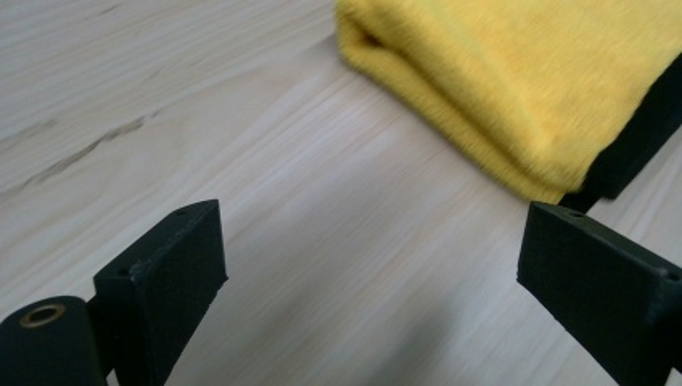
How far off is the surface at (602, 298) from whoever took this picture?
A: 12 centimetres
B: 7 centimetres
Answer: B
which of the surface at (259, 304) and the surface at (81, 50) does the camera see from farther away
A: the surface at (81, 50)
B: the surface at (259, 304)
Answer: A
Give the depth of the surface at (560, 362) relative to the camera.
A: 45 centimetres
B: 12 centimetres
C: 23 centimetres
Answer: B
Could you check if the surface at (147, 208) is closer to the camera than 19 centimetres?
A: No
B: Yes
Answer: B
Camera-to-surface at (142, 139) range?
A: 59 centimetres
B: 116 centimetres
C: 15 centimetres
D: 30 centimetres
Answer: C
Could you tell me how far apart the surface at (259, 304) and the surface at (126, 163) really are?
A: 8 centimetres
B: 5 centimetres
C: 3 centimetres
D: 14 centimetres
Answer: A
